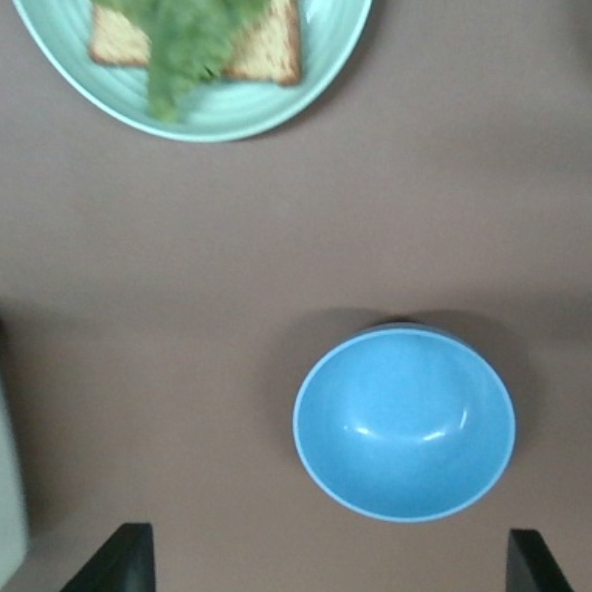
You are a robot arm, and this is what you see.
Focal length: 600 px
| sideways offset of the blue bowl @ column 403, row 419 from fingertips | 3.4 cm right |
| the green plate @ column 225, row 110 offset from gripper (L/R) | 7.3 cm left |
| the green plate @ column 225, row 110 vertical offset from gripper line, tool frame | 17.4 cm up |
